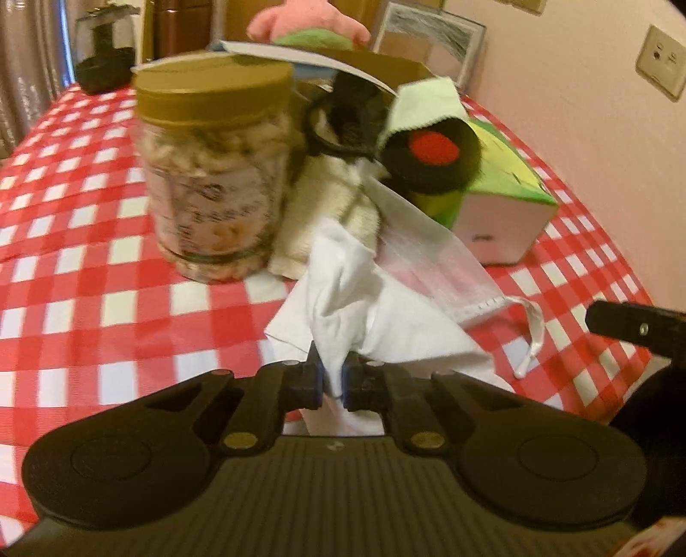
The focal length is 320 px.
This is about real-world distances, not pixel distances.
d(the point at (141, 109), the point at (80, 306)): 14.9 centimeters
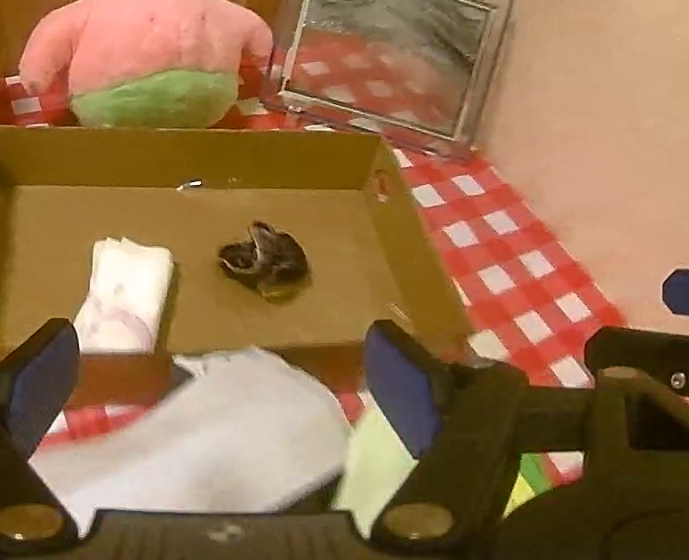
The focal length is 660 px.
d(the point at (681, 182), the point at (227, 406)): 41.7 centimeters
